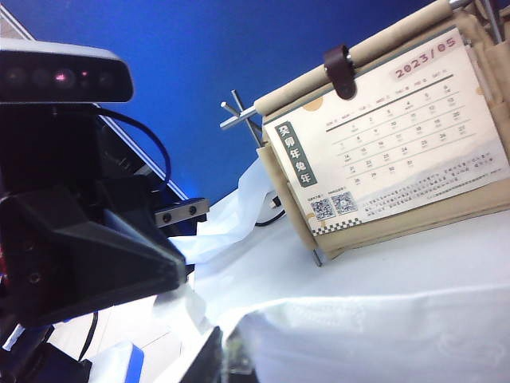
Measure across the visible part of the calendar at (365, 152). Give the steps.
True size ≈ 15.9 cm
Opposite edges: (291, 186), (485, 100)
Size in the image = sqrt((485 - 291)^2 + (186 - 100)^2) = 212 px
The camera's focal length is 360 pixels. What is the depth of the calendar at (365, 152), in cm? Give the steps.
Depth = focal length * true size / size in the image = 360 * 15.9 / 212 = 27.0 cm
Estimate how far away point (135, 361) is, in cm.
43.9
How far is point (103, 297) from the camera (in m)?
0.149
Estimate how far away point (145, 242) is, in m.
0.144
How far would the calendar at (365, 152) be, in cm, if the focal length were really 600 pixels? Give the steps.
Depth = focal length * true size / size in the image = 600 * 15.9 / 212 = 45.0 cm
